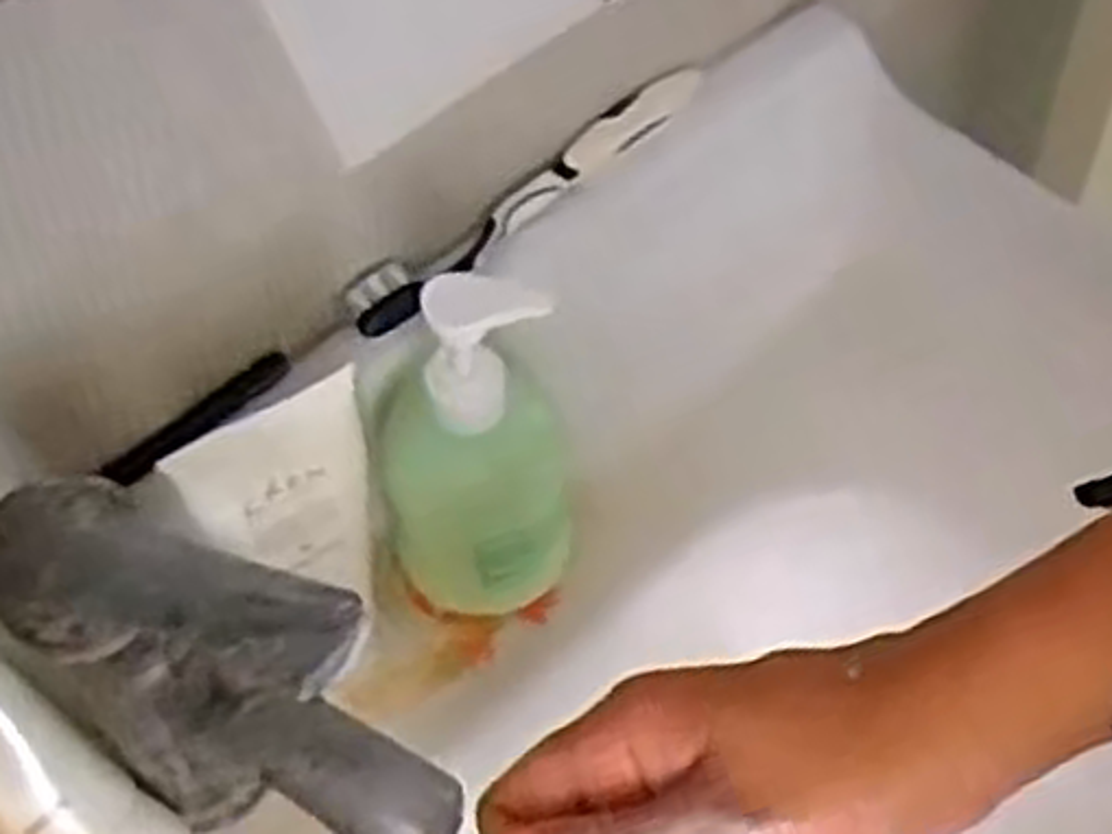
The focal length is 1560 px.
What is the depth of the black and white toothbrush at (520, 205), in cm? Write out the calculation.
Edges: (351, 316), (700, 83)
Actual size across the view ≈ 16.6 cm
Apparent size = sqrt((700 - 351)^2 + (316 - 83)^2) = 420 px
Depth = focal length * actual size / apparent size = 1560 * 16.6 / 420 = 61.7 cm
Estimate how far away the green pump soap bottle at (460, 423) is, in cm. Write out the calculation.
Edges: (453, 272), (485, 617)
Actual size across the view ≈ 12.1 cm
Apparent size = sqrt((485 - 453)^2 + (617 - 272)^2) = 346 px
Depth = focal length * actual size / apparent size = 1560 * 12.1 / 346 = 54.6 cm
